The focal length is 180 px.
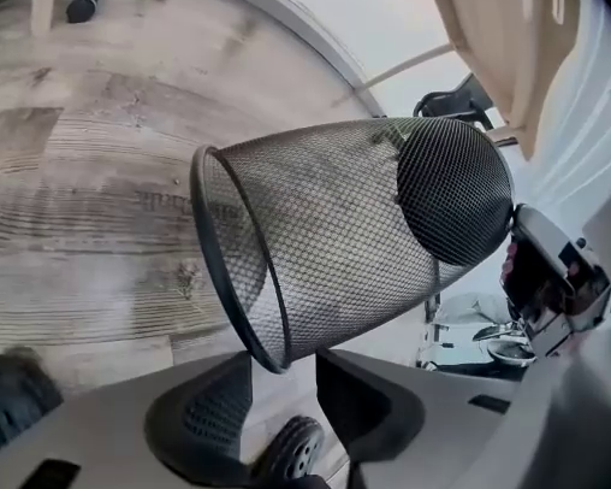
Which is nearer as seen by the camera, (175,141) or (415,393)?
(415,393)

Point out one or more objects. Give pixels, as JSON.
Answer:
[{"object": "wastebasket", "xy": [361, 233]}]

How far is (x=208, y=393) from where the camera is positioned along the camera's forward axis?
51 millimetres

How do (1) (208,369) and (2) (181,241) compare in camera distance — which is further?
(2) (181,241)

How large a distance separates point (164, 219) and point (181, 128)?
153 mm

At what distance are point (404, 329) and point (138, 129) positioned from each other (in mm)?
1356

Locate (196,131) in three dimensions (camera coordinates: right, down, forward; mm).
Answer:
(-168, -186, 241)

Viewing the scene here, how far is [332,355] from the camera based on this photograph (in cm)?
8.3

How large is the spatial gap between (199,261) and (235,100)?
329 mm

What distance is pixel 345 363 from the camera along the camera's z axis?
7.4 centimetres

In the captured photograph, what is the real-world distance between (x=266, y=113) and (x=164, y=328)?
456 mm

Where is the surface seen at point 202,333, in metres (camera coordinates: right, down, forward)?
(-0.139, 0.120, 0.206)

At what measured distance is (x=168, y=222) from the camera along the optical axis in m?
0.198

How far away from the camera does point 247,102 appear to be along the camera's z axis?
0.329 m

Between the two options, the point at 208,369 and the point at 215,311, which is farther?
the point at 215,311

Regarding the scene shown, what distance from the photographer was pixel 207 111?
0.258 m

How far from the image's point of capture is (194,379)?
2.08 inches

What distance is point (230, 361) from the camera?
7.4 cm
